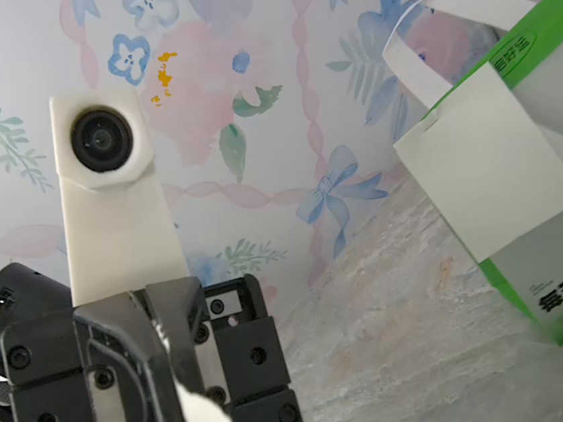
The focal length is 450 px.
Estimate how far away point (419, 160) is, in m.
0.382
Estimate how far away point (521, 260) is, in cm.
41.4
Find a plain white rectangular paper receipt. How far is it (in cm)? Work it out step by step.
Pixel: (480, 158)
Edges: (440, 104), (531, 228)
Size in pixels = sqrt((531 - 440)^2 + (228 - 104)^2) = 154 px
Actual size ≈ 12.5 cm
Depth = focal length * actual size / size in pixels = 450 * 12.5 / 154 = 36.5 cm
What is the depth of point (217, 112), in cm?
69.8
